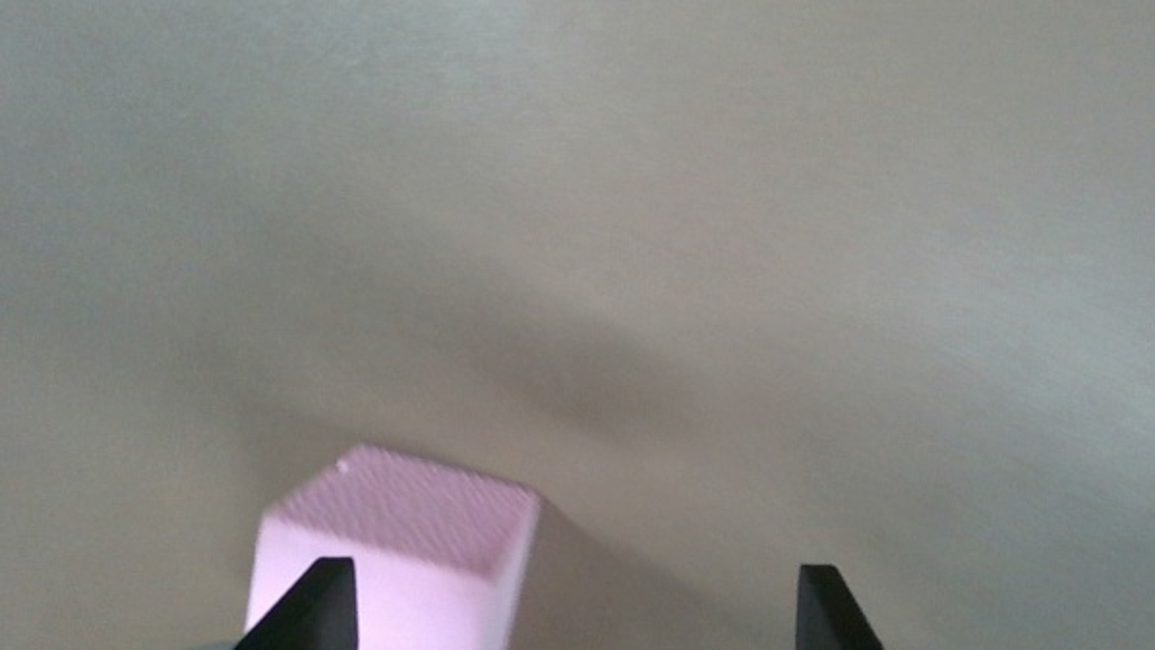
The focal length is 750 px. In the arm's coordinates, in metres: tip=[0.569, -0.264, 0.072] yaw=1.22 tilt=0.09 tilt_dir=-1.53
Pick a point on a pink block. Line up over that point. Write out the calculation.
Pink block: pixel (436, 536)
Spot straight below the gripper: (612, 484)
Error right in the image ≈ -0.042 m
Error up in the image ≈ 0.001 m
Image right, in the arm's axes = (cos(yaw), sin(yaw)) = (cos(1.22), sin(1.22)) = (0.344, 0.939)
Image up, in the arm's axes = (-sin(yaw), cos(yaw)) = (-0.939, 0.344)
Move = error right * image right + error up * image up = -0.042 * (0.344, 0.939) + 0.001 * (-0.939, 0.344) = (-0.015, -0.039) m
Target = tip + move = (0.569, -0.264) + (-0.015, -0.039) = (0.554, -0.303) m
Length of the move = sqrt((-0.015)^2 + (-0.039)^2) = 0.042 m
Lined up already (within 0.02 m)? 0.042 >= 0.02, so no
